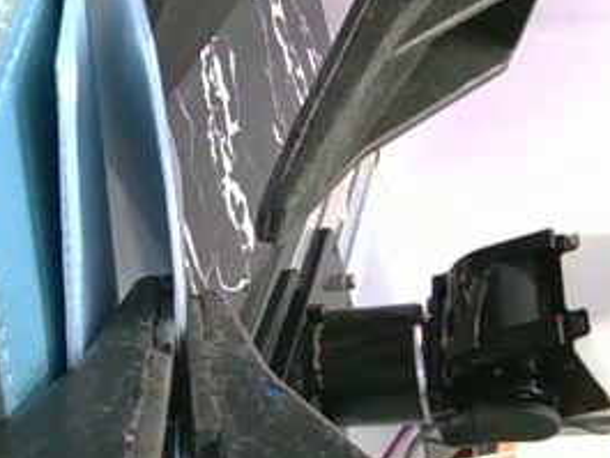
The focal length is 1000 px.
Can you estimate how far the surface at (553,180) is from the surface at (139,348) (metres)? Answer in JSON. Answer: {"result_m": 0.709}
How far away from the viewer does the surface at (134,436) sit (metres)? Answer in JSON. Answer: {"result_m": 0.087}
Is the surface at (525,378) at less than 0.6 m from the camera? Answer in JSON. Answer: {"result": true}
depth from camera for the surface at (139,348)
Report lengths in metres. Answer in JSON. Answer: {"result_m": 0.111}
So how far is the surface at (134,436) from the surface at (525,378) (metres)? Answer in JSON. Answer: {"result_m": 0.407}
